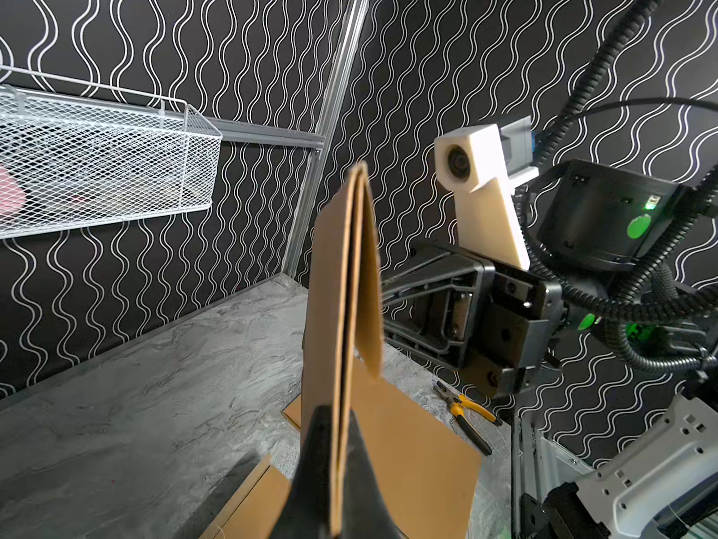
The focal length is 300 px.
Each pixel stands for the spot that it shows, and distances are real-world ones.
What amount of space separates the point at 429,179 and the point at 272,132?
0.38 m

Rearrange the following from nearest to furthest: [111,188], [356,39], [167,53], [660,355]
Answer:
[660,355]
[111,188]
[167,53]
[356,39]

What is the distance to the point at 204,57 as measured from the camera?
0.47m

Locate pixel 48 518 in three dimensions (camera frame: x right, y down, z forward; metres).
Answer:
(-0.359, 0.269, 0.334)

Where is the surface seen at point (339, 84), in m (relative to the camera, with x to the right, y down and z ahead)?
(-0.055, -0.460, 0.778)

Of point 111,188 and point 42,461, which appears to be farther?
point 42,461

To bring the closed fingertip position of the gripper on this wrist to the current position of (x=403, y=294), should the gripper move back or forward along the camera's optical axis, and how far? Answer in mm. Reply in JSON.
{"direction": "forward", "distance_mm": 87}

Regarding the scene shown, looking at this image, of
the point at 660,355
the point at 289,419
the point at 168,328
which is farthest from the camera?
the point at 168,328

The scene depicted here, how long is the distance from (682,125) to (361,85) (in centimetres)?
62.2

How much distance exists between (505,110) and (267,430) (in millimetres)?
735

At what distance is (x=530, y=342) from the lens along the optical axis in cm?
18.0

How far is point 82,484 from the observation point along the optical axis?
36.8 cm

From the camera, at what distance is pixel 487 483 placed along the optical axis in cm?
60.0

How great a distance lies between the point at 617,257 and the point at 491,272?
99 mm

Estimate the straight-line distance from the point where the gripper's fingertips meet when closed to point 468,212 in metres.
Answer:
0.17

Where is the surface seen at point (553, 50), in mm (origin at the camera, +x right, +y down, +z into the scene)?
(360, -382, 571)

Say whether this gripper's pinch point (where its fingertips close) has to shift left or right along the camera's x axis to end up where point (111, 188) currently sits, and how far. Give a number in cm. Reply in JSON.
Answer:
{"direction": "left", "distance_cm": 27.1}

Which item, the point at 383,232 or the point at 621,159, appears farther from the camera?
the point at 383,232

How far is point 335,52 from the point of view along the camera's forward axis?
75.0cm

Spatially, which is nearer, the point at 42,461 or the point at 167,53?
the point at 42,461

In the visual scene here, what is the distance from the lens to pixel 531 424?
2.547 feet

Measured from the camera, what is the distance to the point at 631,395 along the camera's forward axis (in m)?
0.66

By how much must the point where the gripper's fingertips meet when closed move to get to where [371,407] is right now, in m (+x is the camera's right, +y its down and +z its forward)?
(0.030, 0.220, 0.542)

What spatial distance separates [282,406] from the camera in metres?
0.57

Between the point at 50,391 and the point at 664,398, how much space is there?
3.539ft

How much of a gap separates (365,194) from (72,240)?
0.56 metres

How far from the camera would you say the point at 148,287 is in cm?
56.9
